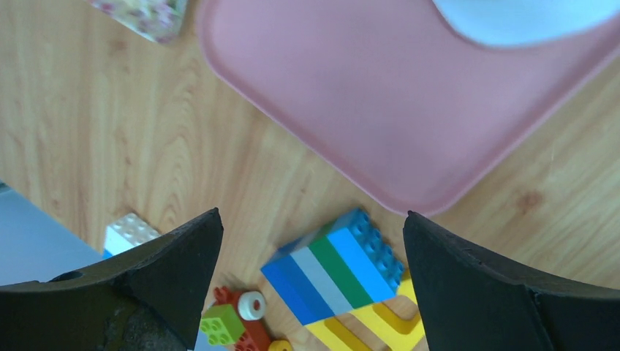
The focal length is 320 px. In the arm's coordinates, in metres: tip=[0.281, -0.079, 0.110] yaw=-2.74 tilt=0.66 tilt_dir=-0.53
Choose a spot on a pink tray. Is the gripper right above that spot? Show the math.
Pink tray: at (411, 104)
Going straight down, the gripper lands at: (368, 159)
Offset right in the image ≈ 0.026 m
Offset up in the image ≈ 0.042 m
Image right, in the arm's axes = (cos(yaw), sin(yaw)) = (cos(-2.74), sin(-2.74)) = (-0.920, -0.391)
Image up, in the arm's axes = (-sin(yaw), cos(yaw)) = (0.391, -0.920)
Move = offset right × image right + offset up × image up = 0.026 × (-0.920, -0.391) + 0.042 × (0.391, -0.920) = (-0.007, -0.049) m
Target = tip + move = (0.281, -0.079) + (-0.007, -0.049) = (0.274, -0.128) m
Distance to move = √((-0.007)² + (-0.049)²) = 0.049 m
Lined up (within 0.02 m)? 0.049 ≥ 0.02, so no
